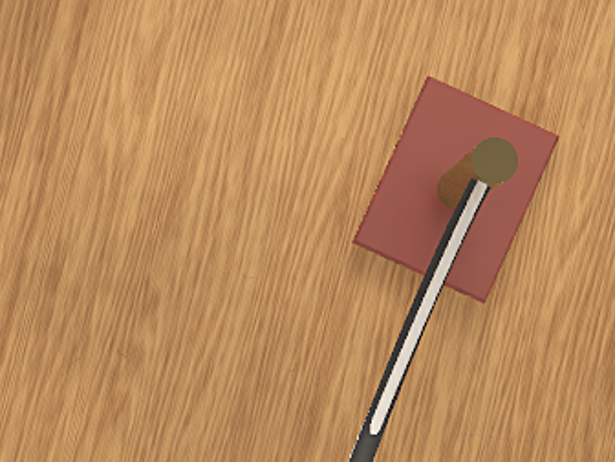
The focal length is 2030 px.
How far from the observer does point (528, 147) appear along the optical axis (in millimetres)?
1328

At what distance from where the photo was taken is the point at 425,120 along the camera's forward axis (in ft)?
4.353

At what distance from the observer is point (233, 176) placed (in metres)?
1.334

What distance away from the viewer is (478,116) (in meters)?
1.328

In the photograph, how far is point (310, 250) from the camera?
1333 millimetres

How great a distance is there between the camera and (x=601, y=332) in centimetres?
133.8

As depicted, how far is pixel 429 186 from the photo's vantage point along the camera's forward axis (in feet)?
4.344

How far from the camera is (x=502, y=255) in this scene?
1.323m
